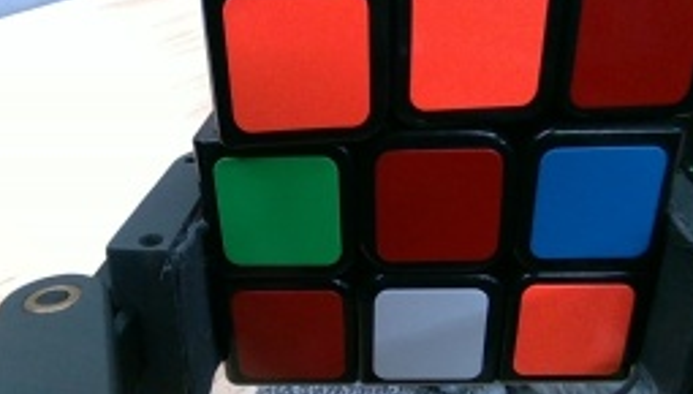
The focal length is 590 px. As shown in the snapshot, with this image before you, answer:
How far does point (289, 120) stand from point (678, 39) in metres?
0.047

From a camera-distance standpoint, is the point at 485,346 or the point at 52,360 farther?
the point at 485,346

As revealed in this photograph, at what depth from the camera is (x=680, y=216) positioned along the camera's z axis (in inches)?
3.04

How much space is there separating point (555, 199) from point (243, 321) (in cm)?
4.6

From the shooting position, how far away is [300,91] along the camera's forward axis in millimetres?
71

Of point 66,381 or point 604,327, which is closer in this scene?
point 66,381

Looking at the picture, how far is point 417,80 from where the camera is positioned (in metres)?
0.071

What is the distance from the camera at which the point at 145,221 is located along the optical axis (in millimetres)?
79

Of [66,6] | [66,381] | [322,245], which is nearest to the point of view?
[66,381]

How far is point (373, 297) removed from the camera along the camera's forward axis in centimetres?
8.3

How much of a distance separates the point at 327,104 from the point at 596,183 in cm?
3.6

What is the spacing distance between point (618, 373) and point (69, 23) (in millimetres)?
436

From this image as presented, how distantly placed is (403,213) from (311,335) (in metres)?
0.023

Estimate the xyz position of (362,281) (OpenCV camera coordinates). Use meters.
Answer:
(0.002, 0.012, 0.083)

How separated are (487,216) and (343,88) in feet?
0.084

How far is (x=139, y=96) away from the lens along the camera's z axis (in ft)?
1.146

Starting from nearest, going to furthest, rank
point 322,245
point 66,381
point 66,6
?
point 66,381 → point 322,245 → point 66,6

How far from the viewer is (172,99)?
0.348m

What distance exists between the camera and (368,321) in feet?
0.278

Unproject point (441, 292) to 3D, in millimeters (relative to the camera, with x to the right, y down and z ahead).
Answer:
(13, 13, 82)

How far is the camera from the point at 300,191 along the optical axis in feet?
0.253

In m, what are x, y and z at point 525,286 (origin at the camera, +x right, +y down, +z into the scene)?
(0.025, 0.012, 0.081)
